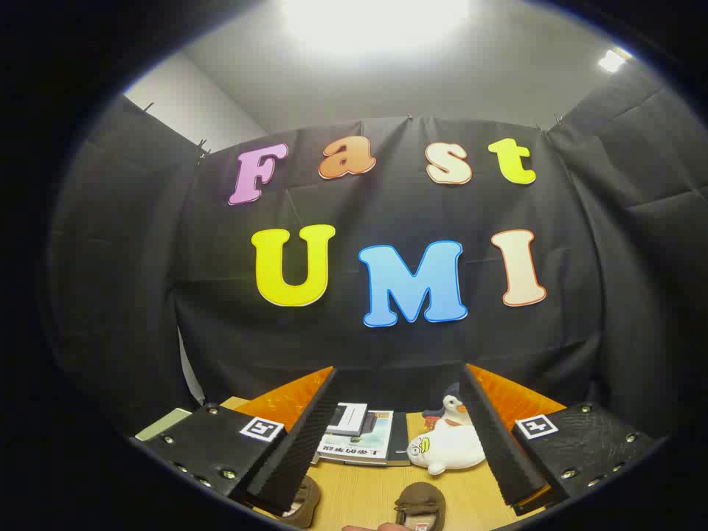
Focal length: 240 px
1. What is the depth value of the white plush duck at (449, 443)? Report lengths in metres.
0.337
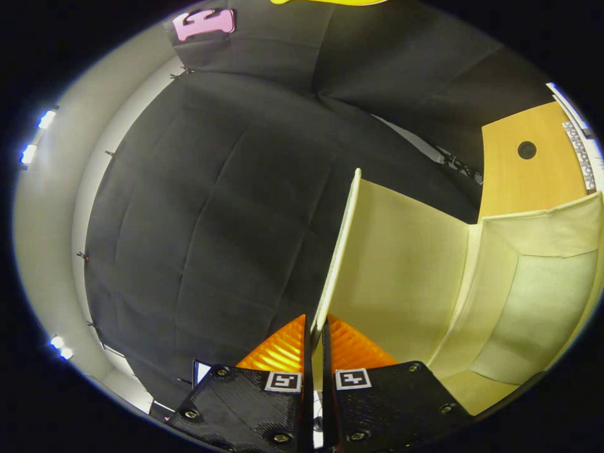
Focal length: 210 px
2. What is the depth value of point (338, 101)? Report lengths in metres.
0.683
